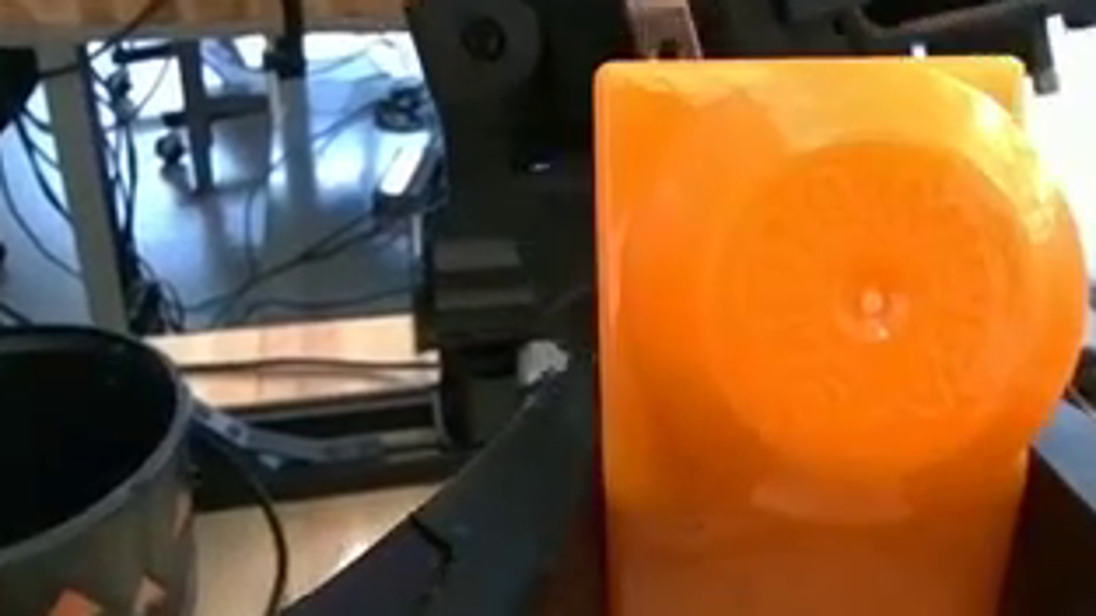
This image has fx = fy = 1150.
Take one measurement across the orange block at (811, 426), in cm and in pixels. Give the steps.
Physical size ≈ 2.9 cm
Endpoints: (602, 431), (1040, 422)
Apparent size = sqrt((1040 - 602)^2 + (431 - 422)^2) = 438 px
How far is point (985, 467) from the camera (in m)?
0.078
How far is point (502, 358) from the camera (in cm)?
66.0
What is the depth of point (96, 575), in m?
0.459
